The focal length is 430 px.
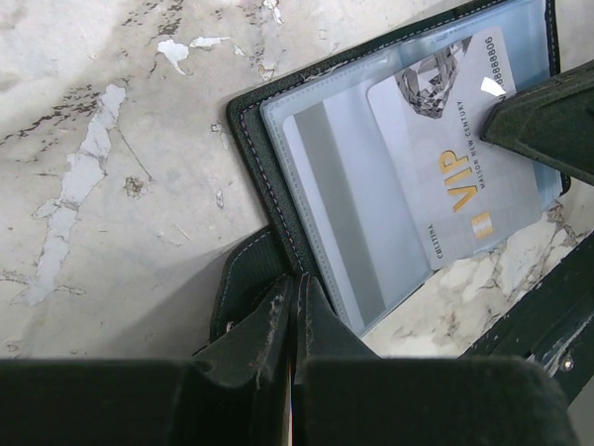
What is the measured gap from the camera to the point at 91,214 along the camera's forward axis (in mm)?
116

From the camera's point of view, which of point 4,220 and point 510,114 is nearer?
point 4,220

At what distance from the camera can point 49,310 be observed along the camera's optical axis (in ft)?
0.374

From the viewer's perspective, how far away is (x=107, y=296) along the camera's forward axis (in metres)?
0.121

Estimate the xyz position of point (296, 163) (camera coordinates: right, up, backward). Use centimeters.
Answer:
(0.0, 1.9, -13.9)

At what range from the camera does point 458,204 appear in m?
0.171

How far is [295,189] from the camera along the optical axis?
140 millimetres

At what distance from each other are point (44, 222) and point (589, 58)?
0.283 metres

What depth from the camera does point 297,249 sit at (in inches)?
5.74

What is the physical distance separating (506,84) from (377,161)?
0.204ft

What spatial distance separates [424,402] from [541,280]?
0.866 ft

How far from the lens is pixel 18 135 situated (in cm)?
10.4

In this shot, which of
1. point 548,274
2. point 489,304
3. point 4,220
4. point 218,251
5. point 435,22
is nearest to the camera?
point 4,220

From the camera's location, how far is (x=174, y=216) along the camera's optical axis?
12.7 centimetres

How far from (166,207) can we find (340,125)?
0.062 m

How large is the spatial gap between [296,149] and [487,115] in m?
0.080

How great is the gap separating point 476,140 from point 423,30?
46 mm

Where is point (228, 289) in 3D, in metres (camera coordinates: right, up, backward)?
(-0.021, -0.021, -0.136)

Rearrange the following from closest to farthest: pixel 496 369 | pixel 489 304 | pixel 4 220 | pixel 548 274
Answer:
pixel 496 369
pixel 4 220
pixel 489 304
pixel 548 274

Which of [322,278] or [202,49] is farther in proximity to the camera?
[322,278]

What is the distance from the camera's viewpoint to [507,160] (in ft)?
0.561

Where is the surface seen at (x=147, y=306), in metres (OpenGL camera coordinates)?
(-0.044, -0.025, -0.128)
